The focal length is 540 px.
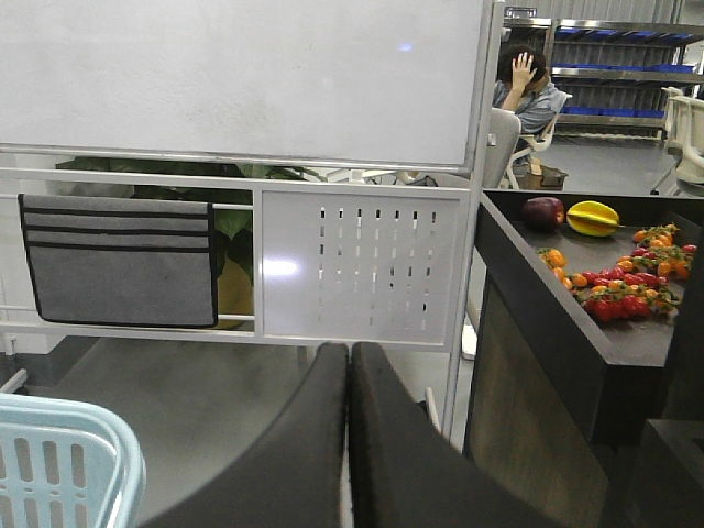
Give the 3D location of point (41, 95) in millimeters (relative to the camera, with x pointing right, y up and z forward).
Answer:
(-603, 299, 1077)

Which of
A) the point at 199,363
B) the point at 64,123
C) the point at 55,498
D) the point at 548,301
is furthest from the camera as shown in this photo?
the point at 199,363

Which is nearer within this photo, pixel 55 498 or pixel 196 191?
pixel 55 498

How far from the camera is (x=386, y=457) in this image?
0.074 metres

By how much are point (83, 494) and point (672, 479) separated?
428 mm

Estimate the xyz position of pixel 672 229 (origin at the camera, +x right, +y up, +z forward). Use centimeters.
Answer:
(66.6, 3.7, 112.4)

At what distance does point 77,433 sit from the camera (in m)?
0.324

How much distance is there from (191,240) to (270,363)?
85.8 centimetres

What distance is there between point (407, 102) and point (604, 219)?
0.472m

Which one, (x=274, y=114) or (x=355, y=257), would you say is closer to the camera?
(x=274, y=114)

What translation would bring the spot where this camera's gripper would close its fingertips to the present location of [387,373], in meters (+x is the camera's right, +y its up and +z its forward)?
(0.007, 0.007, -0.019)

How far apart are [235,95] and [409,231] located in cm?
44.7

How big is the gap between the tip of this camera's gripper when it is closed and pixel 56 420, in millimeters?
277

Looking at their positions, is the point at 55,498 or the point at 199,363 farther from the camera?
the point at 199,363

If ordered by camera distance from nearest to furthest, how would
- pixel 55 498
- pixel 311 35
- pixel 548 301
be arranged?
pixel 55 498 → pixel 548 301 → pixel 311 35

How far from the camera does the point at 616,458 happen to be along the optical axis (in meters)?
0.604

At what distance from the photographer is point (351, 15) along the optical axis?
1.017 metres

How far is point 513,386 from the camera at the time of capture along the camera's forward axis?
1.009 m

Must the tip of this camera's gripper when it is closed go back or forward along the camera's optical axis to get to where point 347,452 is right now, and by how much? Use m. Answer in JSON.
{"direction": "back", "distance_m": 0.017}

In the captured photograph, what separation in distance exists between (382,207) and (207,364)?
1042mm

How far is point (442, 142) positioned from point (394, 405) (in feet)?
3.429

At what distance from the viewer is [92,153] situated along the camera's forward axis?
111.6 centimetres

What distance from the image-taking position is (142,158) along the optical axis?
111.8 centimetres

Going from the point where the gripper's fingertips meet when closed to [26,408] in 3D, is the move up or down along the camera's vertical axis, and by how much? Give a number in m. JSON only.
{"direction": "down", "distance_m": 0.065}

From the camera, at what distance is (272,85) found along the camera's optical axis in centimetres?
106.1

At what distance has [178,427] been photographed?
1564mm

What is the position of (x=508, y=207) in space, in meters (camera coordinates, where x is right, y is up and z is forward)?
(0.355, 0.088, 1.209)
